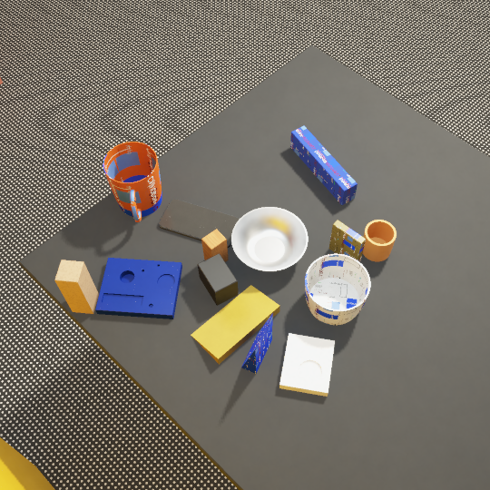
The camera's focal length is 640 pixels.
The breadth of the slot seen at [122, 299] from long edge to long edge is 1.9cm.
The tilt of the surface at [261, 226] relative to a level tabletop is 43 deg.
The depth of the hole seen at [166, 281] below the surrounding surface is 0.3cm.
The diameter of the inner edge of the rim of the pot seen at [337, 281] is 10.7cm.
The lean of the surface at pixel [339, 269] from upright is 8 deg.
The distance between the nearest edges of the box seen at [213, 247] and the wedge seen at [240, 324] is 6.8cm.
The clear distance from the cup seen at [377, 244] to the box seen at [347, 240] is 1.6cm.
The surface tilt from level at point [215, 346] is 18 deg.
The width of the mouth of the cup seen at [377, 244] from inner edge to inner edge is 4.9cm.
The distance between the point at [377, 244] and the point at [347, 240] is 5.7cm.
